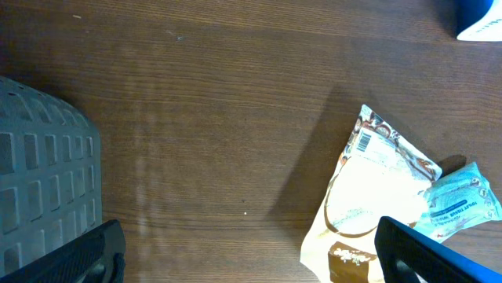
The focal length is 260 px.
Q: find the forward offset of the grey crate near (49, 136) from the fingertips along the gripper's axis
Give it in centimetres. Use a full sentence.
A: The grey crate near (49, 136) lies ahead of the gripper tips, along the gripper axis, by 12.2 cm.
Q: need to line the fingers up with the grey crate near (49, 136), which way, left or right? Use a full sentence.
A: Horizontally, the grey crate near (49, 136) is offset from the gripper to the left.
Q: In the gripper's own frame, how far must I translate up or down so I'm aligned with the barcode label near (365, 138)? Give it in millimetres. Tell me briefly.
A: It's 66 mm down.
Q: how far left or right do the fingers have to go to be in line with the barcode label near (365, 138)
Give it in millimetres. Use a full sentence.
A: The left/right gap between the gripper fingers and the barcode label near (365, 138) measures 144 mm to the right.
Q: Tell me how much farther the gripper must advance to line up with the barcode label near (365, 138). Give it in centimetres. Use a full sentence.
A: The forward distance from the fingertips along the approach axis to the barcode label near (365, 138) is 22.2 cm.
